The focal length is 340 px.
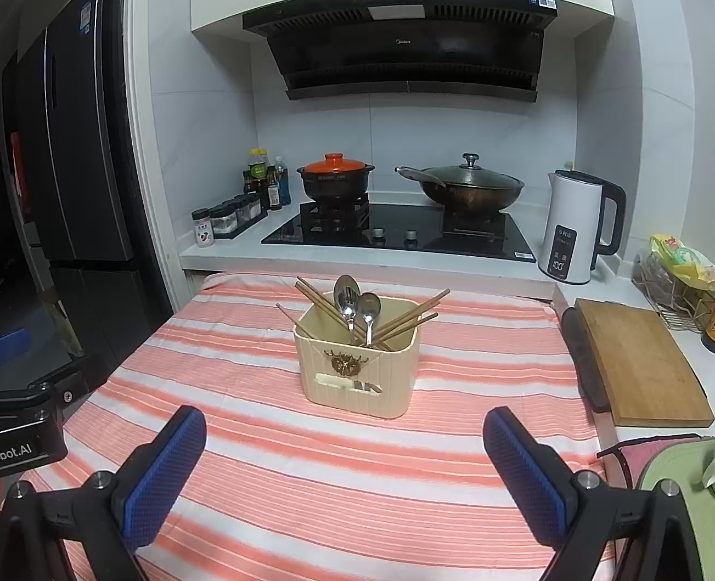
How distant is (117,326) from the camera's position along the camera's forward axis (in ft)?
3.645

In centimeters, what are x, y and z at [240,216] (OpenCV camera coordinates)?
(-39.2, -25.4, 107.5)

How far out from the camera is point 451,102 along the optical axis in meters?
1.057

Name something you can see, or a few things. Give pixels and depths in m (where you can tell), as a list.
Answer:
- orange-lidded pot [336,178]: 0.961 m
- wooden cutting board [640,362]
- white kettle [577,227]: 0.613 m
- fridge [69,214]: 0.928 m
- wok [462,189]: 0.818 m

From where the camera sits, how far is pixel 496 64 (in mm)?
827

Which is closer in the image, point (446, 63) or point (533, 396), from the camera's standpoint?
point (533, 396)

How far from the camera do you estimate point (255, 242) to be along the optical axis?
95.8 centimetres

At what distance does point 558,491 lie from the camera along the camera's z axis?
64 millimetres

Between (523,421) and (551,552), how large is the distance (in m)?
0.205

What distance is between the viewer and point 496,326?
0.636 metres

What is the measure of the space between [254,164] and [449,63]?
810 mm

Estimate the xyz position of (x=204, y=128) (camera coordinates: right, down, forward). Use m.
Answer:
(-0.505, -0.555, 0.957)

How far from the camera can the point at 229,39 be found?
95.1cm

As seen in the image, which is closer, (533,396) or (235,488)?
(235,488)

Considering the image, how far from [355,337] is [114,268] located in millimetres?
978

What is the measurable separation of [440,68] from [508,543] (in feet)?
3.914

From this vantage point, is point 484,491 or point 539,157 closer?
point 484,491

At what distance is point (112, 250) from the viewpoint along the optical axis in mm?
936
